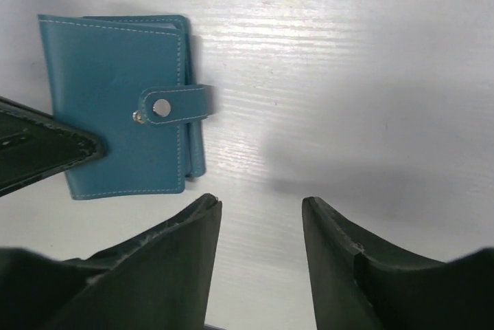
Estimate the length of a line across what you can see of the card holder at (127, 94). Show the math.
Physical span ≈ 8.8 cm
Edge pixels: (54, 108), (208, 97)
Span in pixels = √((208 - 54)² + (108 - 97)²) = 154 px
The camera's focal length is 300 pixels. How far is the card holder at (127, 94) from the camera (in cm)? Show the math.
Distance = focal length × physical span / span in pixels = 300 × 8.8 / 154 = 17.1 cm
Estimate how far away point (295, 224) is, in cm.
20.4
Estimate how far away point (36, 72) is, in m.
0.221
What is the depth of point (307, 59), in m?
0.173
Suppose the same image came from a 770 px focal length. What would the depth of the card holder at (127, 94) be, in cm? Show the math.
Distance = focal length × physical span / span in pixels = 770 × 8.8 / 154 = 44.0 cm
